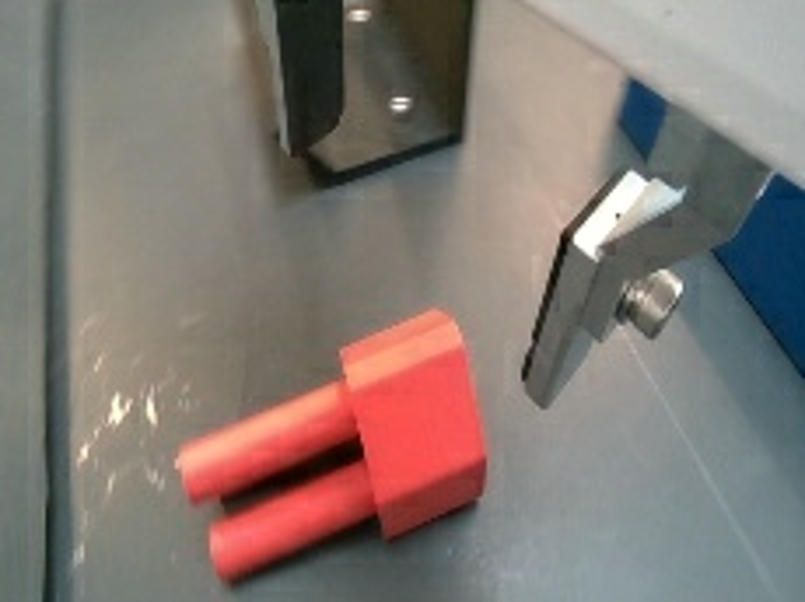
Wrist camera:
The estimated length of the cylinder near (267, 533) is 5.8 cm.
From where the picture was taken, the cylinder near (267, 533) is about 19.5 cm away.
